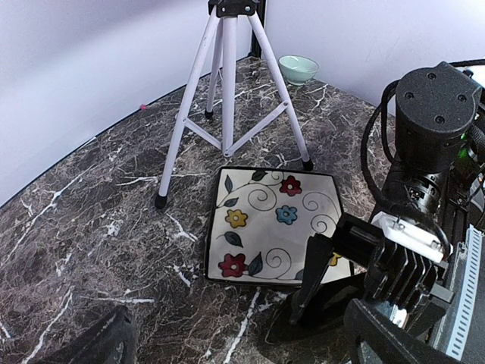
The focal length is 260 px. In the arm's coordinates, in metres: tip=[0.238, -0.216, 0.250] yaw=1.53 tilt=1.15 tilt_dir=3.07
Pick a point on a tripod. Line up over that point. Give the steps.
Tripod: pixel (224, 11)
Going straight down, the gripper lands at: (231, 358)
Gap right in the picture: about -0.016 m
Gap up in the picture: about 0.310 m
Picture right, in the arm's axes = (cos(yaw), sin(yaw)) = (cos(1.53), sin(1.53)) = (0.041, 0.999)
Picture up, in the arm's axes = (-sin(yaw), cos(yaw)) = (-0.999, 0.041)
Move = gap right * picture right + gap up * picture up = -0.016 * (0.041, 0.999) + 0.310 * (-0.999, 0.041) = (-0.310, -0.003) m
Target = tip + move = (0.238, -0.216) + (-0.310, -0.003) = (-0.072, -0.219) m
Length of the move = sqrt((-0.310)^2 + (-0.003)^2) = 0.310 m
Lined up already (within 0.02 m)? 0.310 >= 0.02, so no
